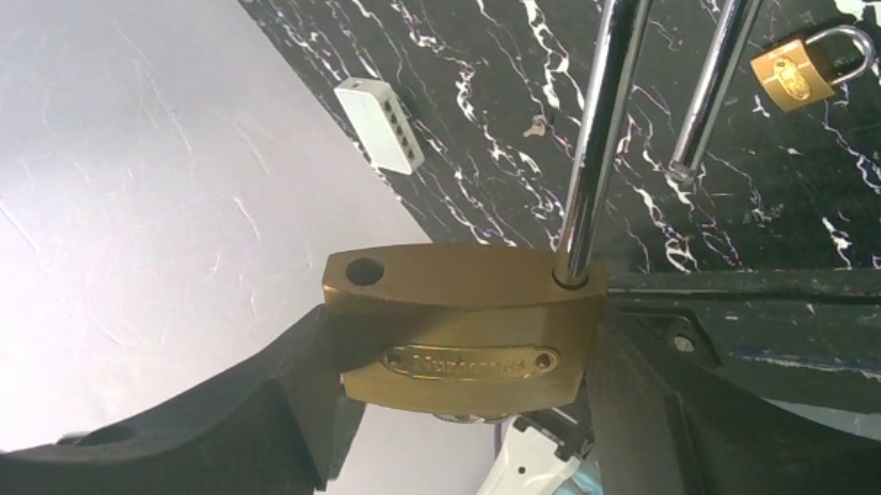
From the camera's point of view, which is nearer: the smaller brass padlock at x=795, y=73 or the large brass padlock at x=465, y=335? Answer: large brass padlock
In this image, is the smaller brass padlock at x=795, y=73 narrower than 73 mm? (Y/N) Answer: Y
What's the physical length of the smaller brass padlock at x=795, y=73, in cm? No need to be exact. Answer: 6
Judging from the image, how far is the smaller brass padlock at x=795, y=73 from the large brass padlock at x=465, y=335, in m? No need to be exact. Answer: 0.29
